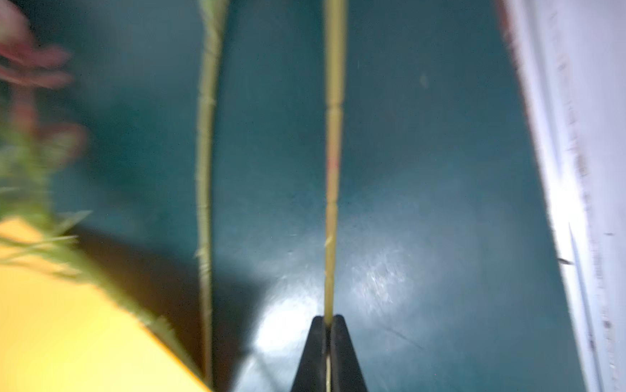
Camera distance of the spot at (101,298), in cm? 14.9 centimetres from the camera.
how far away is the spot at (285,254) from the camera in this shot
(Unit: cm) Maybe 14.4 centimetres.
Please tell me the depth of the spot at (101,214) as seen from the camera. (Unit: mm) The depth is 141 millimetres.
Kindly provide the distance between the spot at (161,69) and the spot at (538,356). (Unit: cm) That's roughly 27.9 centimetres.
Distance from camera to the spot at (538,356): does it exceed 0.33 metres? No.
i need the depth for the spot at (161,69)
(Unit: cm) Estimated at 12.4 centimetres.
